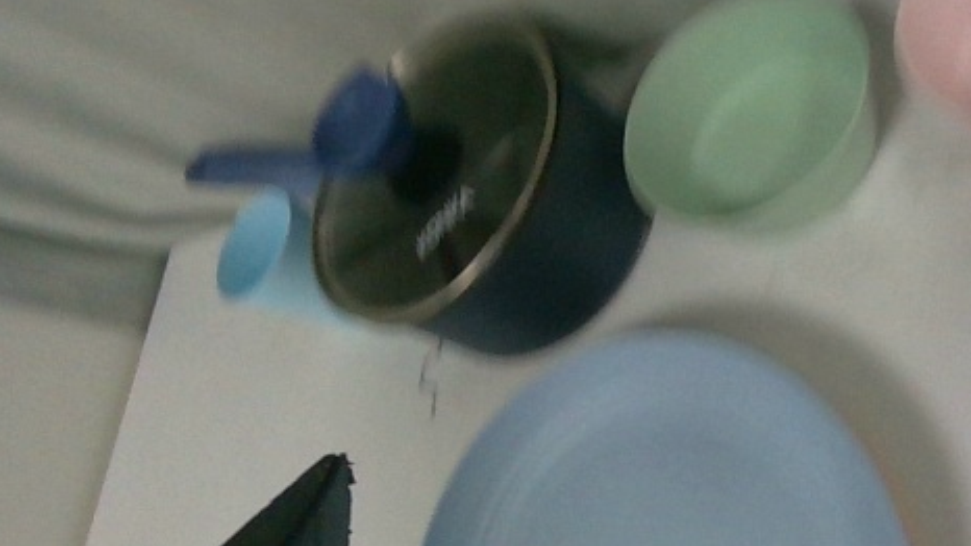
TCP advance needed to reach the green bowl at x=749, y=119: 11.8 inches
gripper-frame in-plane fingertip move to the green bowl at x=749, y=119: right: 2.7 inches, down: 2.5 inches
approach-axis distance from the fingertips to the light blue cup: 13.3 inches
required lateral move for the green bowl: right
